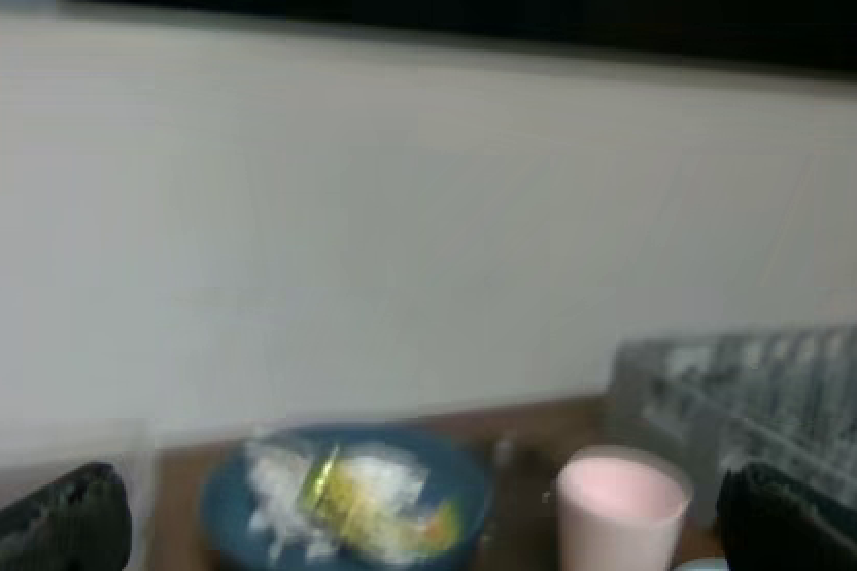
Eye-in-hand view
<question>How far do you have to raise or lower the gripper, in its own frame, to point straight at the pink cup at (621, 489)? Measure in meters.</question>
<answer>down 0.256</answer>
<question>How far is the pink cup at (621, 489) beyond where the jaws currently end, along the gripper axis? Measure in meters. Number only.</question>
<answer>0.259</answer>
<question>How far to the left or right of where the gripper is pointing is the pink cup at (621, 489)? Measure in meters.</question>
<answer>right 0.131</answer>
